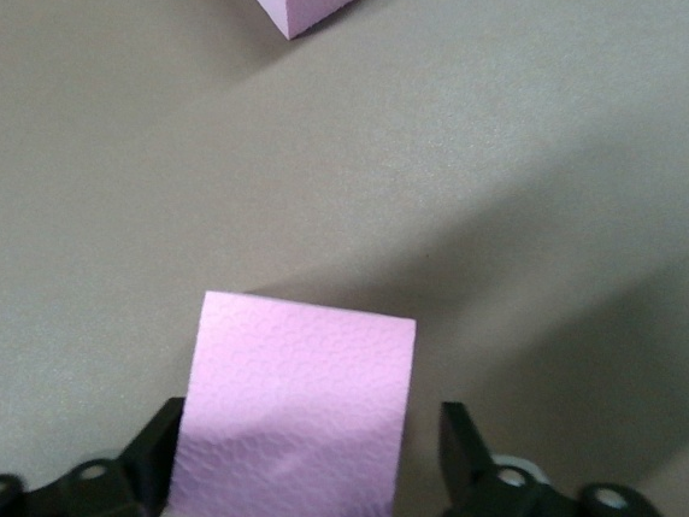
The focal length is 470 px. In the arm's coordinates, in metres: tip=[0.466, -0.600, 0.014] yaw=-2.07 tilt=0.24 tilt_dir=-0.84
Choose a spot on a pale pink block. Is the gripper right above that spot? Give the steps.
Pale pink block: at (292, 422)
Spot straight below the gripper: (316, 428)
Gap right in the image: about -0.007 m
Gap up in the image: about 0.012 m
Image right, in the arm's axes = (cos(yaw), sin(yaw)) = (cos(-2.07), sin(-2.07)) = (-0.479, -0.878)
Image up, in the arm's axes = (-sin(yaw), cos(yaw)) = (0.878, -0.479)
Move = gap right * image right + gap up * image up = -0.007 * (-0.479, -0.878) + 0.012 * (0.878, -0.479) = (0.014, 0.000) m
Goal = tip + move = (0.466, -0.600) + (0.014, 0.000) = (0.480, -0.600) m
Distance to move = sqrt(0.014^2 + 0.000^2) = 0.014 m
Lined up (within 0.02 m)? 0.014 < 0.02, so yes
